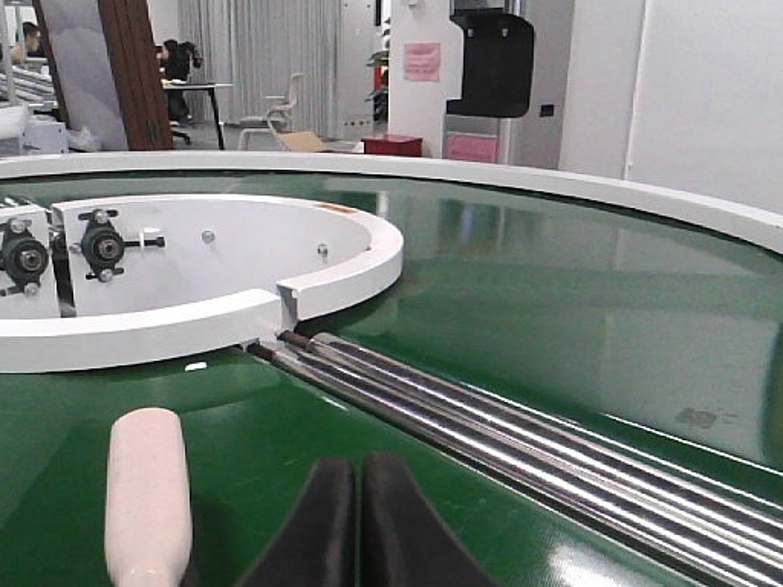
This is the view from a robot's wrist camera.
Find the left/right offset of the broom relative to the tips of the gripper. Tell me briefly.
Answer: Roughly 0.095 meters to the left for the broom.
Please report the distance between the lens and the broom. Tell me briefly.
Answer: That's 0.353 meters.
